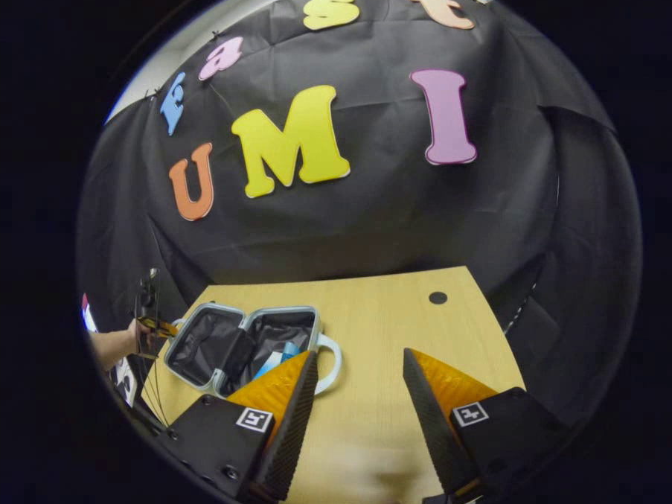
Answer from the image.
<question>Tell me the distance from the camera to the surface at [529, 252]. In cm, please. Use a full sentence.</question>
<answer>From where the picture was taken, the surface at [529, 252] is about 67.0 cm away.</answer>
<question>How much greater is the camera distance to the surface at [237, 277] than to the surface at [327, 191] in cm? Use a full sentence.</question>
<answer>Behind the surface at [327, 191], at a greater camera distance, sits the surface at [237, 277], by 21.5 cm.</answer>
<question>what depth is the surface at [501, 147] at
In cm, please. Use a full sentence.</question>
<answer>Along the camera's viewing axis, the surface at [501, 147] is 52.5 cm out.</answer>
<question>What's the depth of the surface at [365, 176] in this frame in cm? Use a full sentence.</question>
<answer>The camera is separated from the surface at [365, 176] by 64.8 cm.</answer>
<question>what is distance of the surface at [341, 225] to the camera
In cm, please. Use a full sentence.</question>
<answer>Relative to the camera, the surface at [341, 225] sits at a depth of 73.6 cm.</answer>
<question>Work out how far the surface at [548, 344] is from the camera's viewpoint. In cm, please. Use a full sentence.</question>
<answer>The estimated depth of the surface at [548, 344] from the camera is 63.4 cm.</answer>
